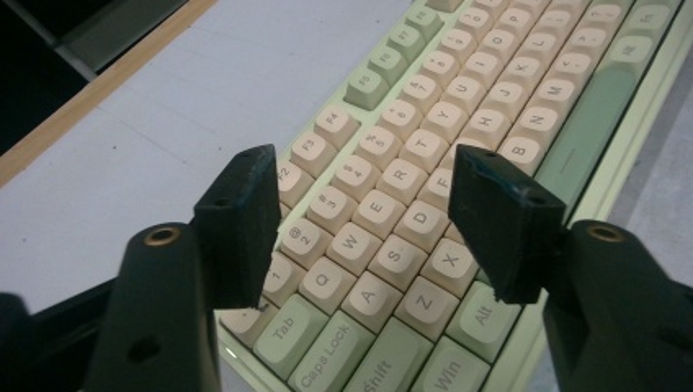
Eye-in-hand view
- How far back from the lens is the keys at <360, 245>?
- 5.7 in
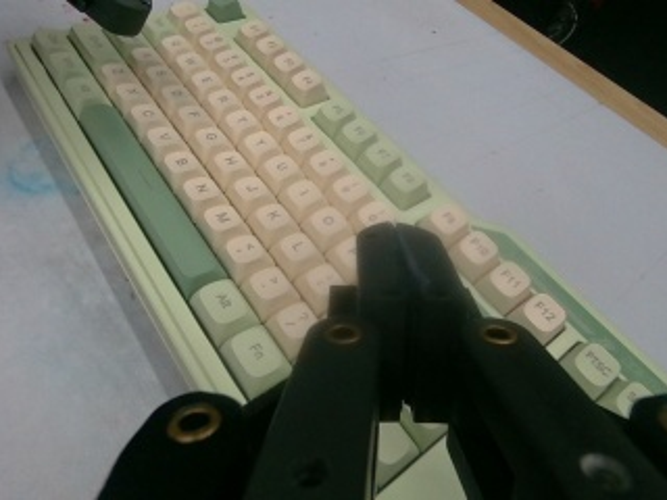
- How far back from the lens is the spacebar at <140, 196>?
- 7.6 in
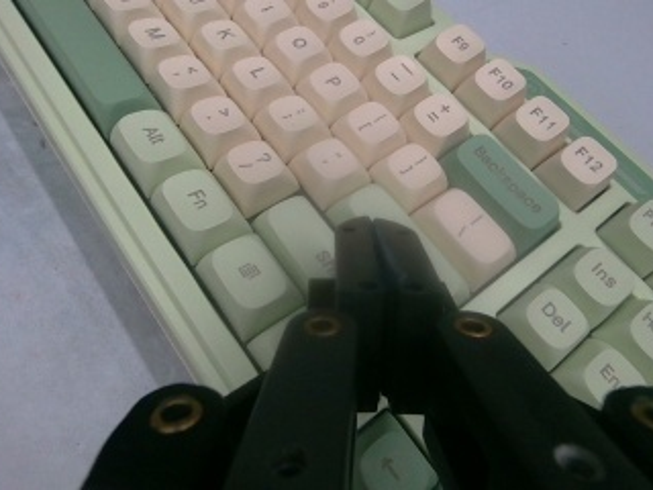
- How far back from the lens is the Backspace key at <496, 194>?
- 4.9 in
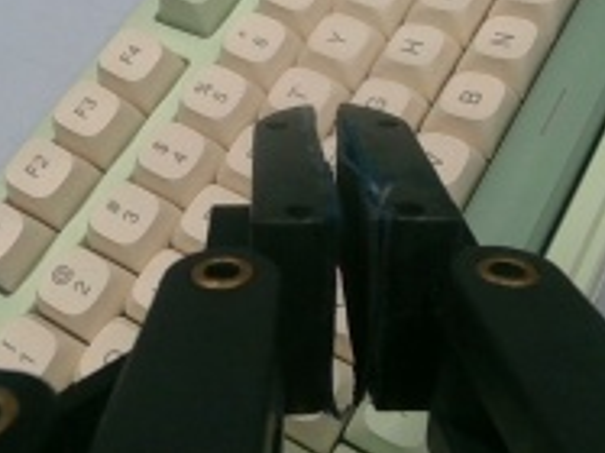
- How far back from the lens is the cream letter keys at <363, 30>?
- 7.0 in
